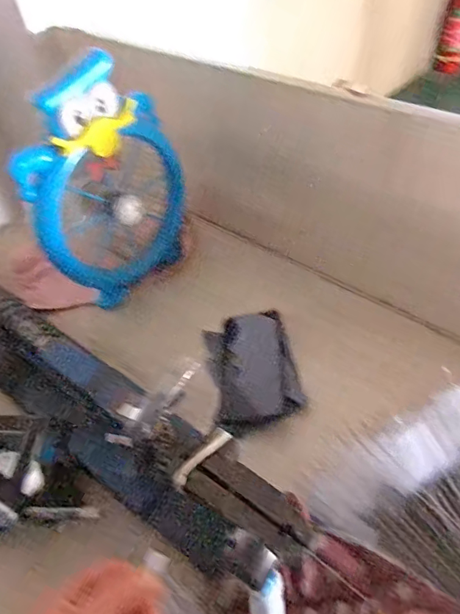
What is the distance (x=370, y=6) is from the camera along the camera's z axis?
2.05m

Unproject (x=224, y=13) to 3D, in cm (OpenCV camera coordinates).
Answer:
(-1.5, -86.0, 138.0)

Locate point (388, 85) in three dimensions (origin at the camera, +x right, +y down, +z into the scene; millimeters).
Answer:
(827, -1158, 2457)

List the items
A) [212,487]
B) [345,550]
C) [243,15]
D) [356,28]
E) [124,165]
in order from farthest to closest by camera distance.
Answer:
[356,28] → [243,15] → [124,165] → [345,550] → [212,487]

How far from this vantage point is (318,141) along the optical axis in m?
0.69

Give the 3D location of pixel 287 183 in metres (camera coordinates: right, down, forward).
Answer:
(0.087, -0.189, 0.720)

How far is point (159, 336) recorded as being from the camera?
0.70 meters

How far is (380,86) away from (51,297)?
2.25 metres

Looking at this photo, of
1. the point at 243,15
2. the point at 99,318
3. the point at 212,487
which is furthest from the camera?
the point at 243,15

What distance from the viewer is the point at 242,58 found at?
1584 mm

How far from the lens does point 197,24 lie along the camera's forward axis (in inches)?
50.70

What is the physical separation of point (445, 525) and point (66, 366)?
0.38 metres

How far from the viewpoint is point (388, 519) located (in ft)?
1.44

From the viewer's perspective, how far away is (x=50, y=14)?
824 mm

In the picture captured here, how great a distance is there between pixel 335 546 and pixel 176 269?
18.14 inches

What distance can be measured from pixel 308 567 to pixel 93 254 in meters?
0.46

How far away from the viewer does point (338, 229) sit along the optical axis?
0.72m

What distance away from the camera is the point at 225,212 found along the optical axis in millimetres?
741

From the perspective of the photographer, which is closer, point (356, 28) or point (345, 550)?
point (345, 550)

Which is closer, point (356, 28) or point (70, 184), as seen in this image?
point (70, 184)

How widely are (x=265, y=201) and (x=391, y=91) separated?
216.3 cm

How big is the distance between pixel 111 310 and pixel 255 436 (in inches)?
11.51

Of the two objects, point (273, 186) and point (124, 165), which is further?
point (273, 186)
